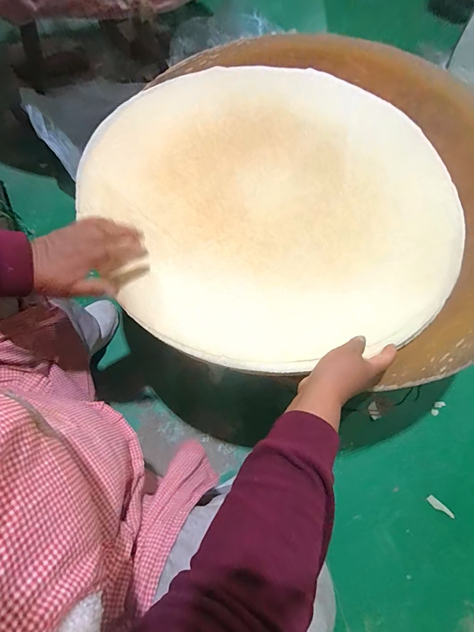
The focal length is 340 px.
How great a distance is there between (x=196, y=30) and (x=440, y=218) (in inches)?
38.49

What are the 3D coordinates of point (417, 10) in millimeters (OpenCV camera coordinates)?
(645, -1089, 1242)

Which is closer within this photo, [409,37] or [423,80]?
[423,80]

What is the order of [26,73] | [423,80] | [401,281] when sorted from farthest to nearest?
[26,73] → [423,80] → [401,281]

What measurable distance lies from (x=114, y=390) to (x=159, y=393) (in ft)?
0.332

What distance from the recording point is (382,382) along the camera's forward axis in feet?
1.529

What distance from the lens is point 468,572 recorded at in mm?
683

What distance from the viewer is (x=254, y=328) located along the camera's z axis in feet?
1.508

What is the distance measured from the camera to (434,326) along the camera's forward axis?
1.653 ft

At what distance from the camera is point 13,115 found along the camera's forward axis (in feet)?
3.445

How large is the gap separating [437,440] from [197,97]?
90.0 cm

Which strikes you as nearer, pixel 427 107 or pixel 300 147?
pixel 300 147

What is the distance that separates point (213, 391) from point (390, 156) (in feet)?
1.890

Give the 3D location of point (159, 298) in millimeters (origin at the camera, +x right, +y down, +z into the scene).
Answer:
(-111, -24, 479)

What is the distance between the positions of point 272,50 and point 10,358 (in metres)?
0.754

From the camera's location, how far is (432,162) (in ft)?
1.956

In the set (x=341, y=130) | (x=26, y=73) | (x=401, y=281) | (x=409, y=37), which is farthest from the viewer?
(x=409, y=37)

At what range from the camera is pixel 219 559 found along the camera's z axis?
255 mm

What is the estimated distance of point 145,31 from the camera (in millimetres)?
1106

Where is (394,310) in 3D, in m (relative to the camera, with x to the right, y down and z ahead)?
(0.224, -0.007, 0.482)

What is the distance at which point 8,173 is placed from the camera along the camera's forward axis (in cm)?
96.2

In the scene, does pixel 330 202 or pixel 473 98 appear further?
pixel 473 98

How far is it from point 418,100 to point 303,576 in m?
0.807
